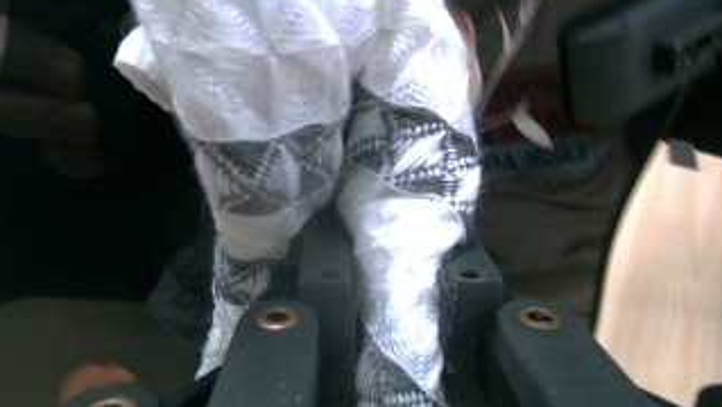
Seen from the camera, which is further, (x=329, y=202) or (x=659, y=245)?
(x=659, y=245)

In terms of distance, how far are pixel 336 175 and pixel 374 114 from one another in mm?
13

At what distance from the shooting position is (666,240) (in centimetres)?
35.2

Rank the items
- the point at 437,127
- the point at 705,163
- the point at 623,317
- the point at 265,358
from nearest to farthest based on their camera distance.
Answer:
1. the point at 265,358
2. the point at 437,127
3. the point at 623,317
4. the point at 705,163

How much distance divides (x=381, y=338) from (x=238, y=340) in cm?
2.5

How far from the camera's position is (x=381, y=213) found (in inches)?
3.35

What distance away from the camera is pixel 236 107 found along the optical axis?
7.4cm

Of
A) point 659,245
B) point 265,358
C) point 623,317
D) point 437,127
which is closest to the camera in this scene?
point 265,358

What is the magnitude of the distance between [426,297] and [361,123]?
32 millimetres

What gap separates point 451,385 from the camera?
3.21 inches

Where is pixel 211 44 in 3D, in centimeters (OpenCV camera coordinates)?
(-2.2, -2.3, 7.0)

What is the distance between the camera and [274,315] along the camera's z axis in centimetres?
7.2

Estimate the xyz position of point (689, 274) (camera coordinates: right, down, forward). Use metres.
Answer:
(0.210, 0.046, 0.326)

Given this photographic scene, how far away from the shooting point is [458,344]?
8.0 centimetres

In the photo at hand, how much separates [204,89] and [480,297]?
53 mm

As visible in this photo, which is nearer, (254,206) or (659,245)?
(254,206)

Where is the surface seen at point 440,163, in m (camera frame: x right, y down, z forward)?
(0.013, -0.007, 0.083)

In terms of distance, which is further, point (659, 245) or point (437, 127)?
point (659, 245)

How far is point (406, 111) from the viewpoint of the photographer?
0.274 ft

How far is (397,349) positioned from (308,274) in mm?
18

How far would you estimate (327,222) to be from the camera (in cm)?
9.2

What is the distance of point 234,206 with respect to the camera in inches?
3.27
